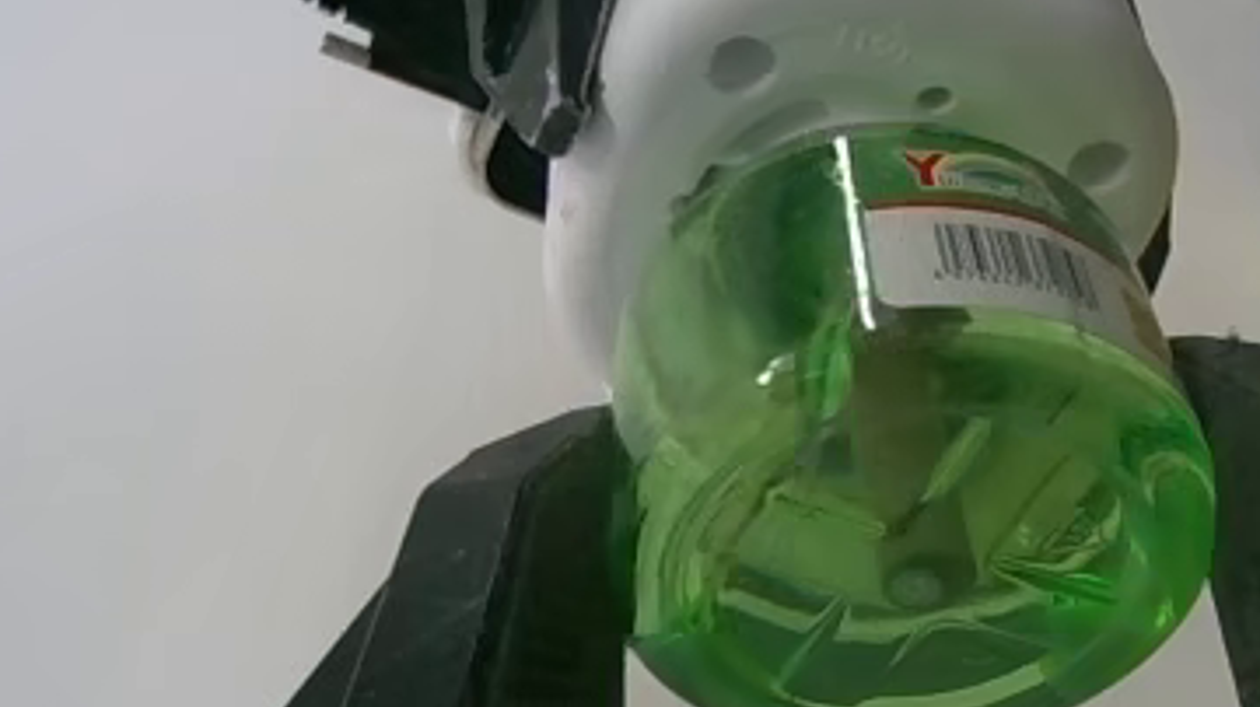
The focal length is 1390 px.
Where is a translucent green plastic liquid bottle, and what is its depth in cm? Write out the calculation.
Location: (908, 421)
Edges: (634, 457), (1193, 414)
Size in pixels = √((1193 - 634)² + (457 - 414)²) = 561 px
Actual size ≈ 3.8 cm
Depth = focal length × actual size / size in pixels = 1390 × 3.8 / 561 = 9.4 cm
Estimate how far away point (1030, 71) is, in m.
0.115
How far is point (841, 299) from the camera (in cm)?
9.1
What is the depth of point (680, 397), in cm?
9.6
